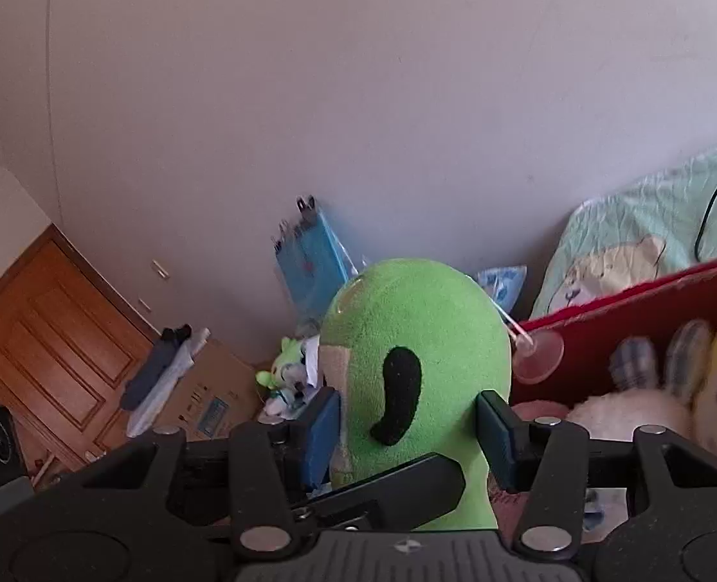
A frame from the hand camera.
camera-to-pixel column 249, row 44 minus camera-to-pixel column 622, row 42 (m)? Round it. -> 0.29 metres
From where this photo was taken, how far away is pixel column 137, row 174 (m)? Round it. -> 1.27 metres
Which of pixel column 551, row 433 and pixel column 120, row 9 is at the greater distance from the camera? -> pixel column 120, row 9
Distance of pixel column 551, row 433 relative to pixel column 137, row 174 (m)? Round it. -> 1.42 metres
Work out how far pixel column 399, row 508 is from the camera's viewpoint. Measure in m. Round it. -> 0.11 metres
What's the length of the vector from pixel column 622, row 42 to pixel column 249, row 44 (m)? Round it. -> 0.59 metres
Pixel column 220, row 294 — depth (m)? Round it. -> 1.56 metres
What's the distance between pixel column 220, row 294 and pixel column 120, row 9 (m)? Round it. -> 0.97 metres
